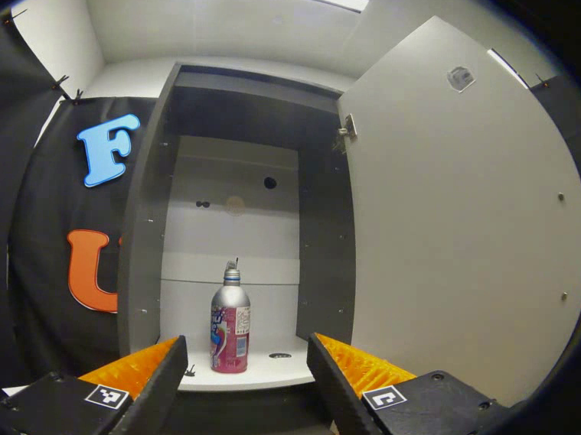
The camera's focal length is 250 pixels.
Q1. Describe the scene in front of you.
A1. You are facing an open cabinet with dark grey sides and a pale back panel, with a silver and pink bottle standing inside. Colourful letters hang on a black cloth to the left, and your two gripper fingers with orange pads reach in from the bottom.

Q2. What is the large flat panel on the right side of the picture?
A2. It is the open door of the cabinet.

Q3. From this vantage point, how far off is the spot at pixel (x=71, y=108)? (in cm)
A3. about 65.0 centimetres

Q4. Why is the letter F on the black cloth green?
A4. The letter F isn't green; it is blue.

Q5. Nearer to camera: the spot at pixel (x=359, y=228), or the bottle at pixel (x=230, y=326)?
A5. the bottle at pixel (x=230, y=326)

